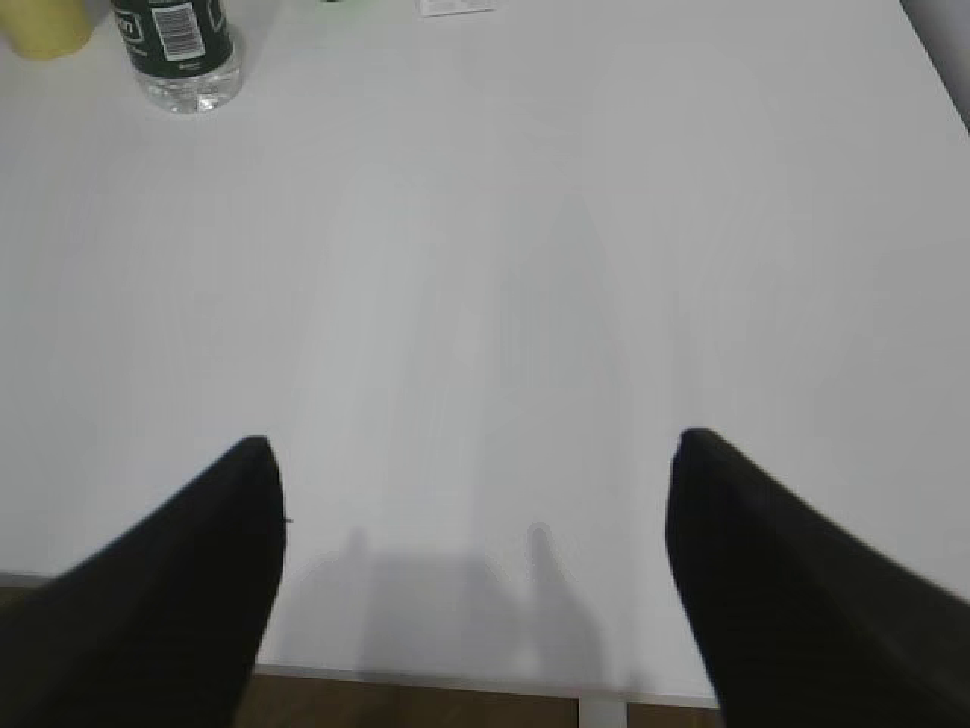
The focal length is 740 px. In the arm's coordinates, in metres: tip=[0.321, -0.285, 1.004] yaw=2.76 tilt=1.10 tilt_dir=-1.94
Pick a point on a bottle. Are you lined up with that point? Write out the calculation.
Bottle: pixel (184, 46)
Spot straight below the gripper: (486, 720)
Offset right in the image ≈ -0.151 m
Offset up in the image ≈ 0.310 m
Image right, in the arm's axes = (cos(yaw), sin(yaw)) = (cos(2.76), sin(2.76)) = (-0.928, 0.372)
Image up, in the arm's axes = (-sin(yaw), cos(yaw)) = (-0.372, -0.928)
Move = offset right * image right + offset up * image up = -0.151 * (-0.928, 0.372) + 0.310 * (-0.372, -0.928) = (0.025, -0.344) m
New position = tip + move = (0.321, -0.285) + (0.025, -0.344) = (0.346, -0.629) m
Distance to move = sqrt(0.025^2 + (-0.344)^2) = 0.345 m
Lined up (within 0.02 m)? 0.345 >= 0.02, so no
